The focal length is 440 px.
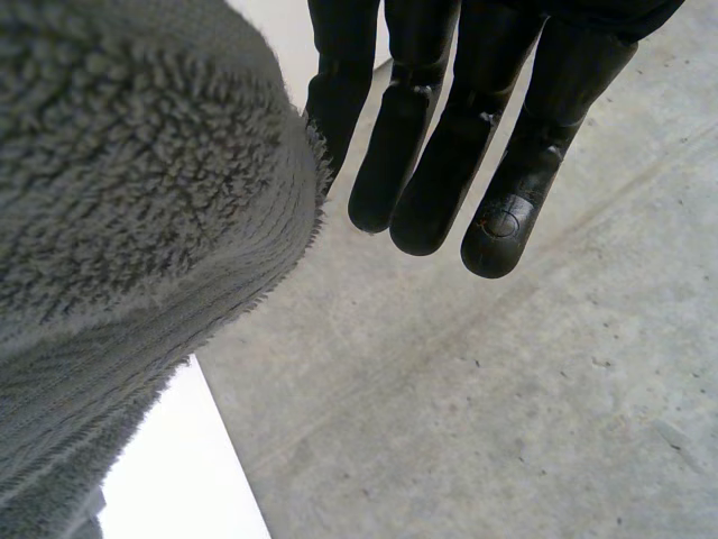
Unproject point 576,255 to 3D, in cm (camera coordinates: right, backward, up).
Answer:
(35.6, -71.0, 1.7)

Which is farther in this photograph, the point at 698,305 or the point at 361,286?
the point at 361,286

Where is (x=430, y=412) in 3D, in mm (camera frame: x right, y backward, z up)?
(117, -691, -229)

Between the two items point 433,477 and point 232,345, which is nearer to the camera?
point 433,477

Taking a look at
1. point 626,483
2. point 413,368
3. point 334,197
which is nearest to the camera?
point 626,483

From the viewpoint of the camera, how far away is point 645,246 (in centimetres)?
68.0

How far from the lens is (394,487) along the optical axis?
0.67 meters

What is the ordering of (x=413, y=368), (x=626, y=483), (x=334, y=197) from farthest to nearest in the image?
(x=334, y=197), (x=413, y=368), (x=626, y=483)

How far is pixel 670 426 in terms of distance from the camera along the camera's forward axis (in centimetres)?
58.6

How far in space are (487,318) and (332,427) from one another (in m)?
0.31

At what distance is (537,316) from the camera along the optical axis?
27.28 inches

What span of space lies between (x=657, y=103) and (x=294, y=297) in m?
0.73

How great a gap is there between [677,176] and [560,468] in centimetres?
49.4

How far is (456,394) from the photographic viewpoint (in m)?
0.69

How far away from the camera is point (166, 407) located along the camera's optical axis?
0.69m

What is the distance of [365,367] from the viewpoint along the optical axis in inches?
29.60

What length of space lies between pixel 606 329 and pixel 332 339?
0.44 meters

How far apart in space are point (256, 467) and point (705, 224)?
813mm

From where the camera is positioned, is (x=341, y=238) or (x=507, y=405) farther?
(x=341, y=238)

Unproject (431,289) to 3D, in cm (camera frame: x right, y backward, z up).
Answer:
(13.2, -76.6, -4.0)

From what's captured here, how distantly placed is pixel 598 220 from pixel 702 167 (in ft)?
0.58

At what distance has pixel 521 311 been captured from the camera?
704 mm

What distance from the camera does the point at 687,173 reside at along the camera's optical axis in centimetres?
70.1
